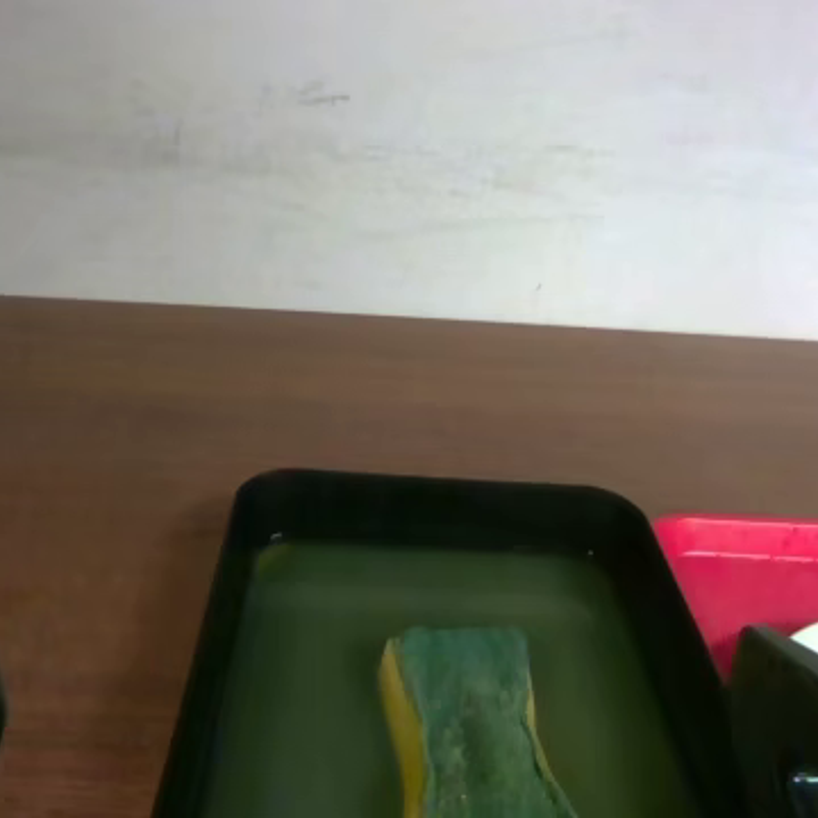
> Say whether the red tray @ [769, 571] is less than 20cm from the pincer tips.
no
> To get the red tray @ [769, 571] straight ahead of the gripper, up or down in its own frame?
down
